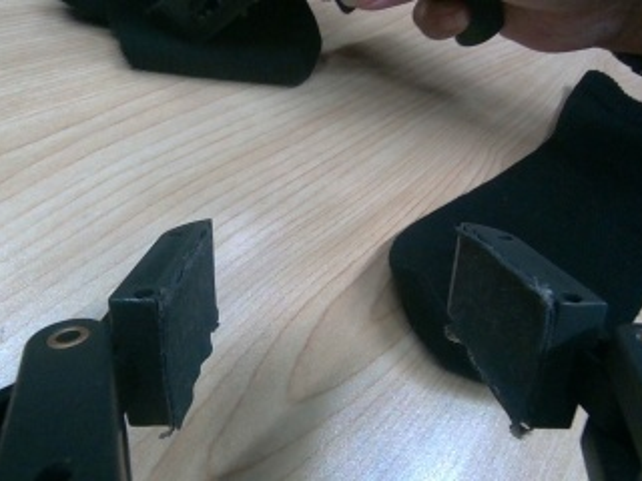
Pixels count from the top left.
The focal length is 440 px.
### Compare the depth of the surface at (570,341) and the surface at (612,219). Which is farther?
the surface at (612,219)

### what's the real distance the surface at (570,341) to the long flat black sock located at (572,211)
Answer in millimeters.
roughly 162 mm

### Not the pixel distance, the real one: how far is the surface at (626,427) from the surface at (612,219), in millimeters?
roughly 185 mm

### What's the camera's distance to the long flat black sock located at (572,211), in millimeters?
roughly 211 mm

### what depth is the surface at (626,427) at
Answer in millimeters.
roughly 63 mm

